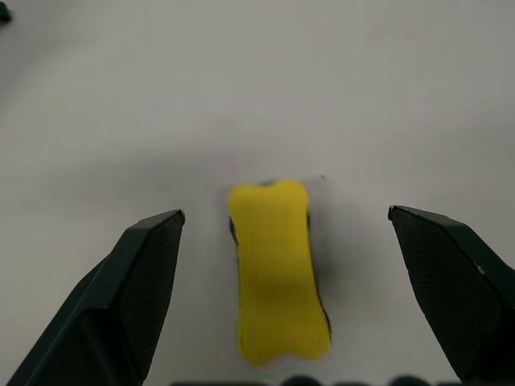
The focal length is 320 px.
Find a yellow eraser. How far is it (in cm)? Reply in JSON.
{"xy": [278, 272], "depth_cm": 12.0}
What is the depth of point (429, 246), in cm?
8.1
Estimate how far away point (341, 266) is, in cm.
13.0
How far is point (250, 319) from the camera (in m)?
0.115
